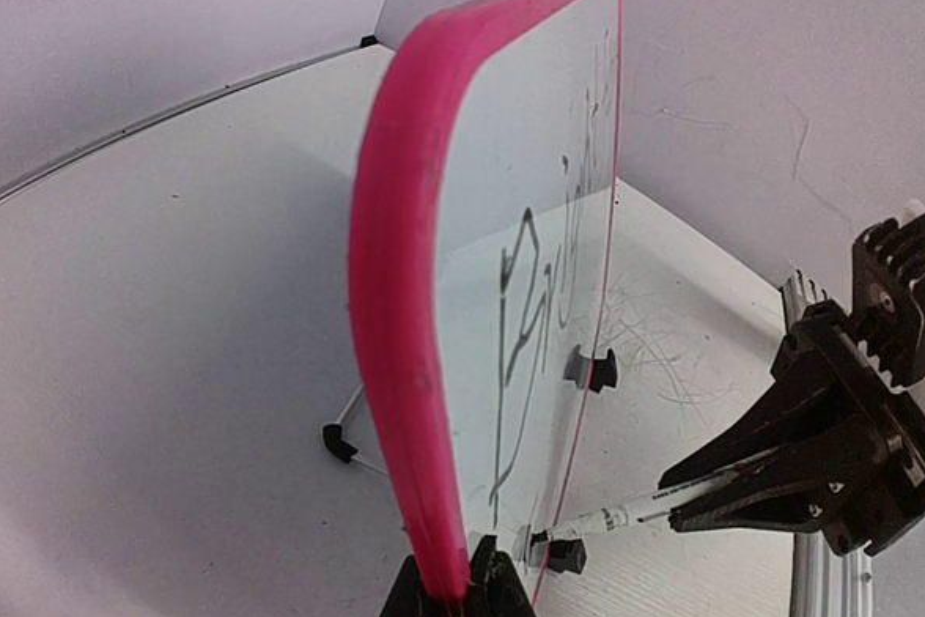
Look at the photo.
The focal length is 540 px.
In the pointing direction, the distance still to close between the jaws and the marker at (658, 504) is 2.5 in.
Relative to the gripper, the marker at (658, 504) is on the right.
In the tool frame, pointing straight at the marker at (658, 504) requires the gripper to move down.
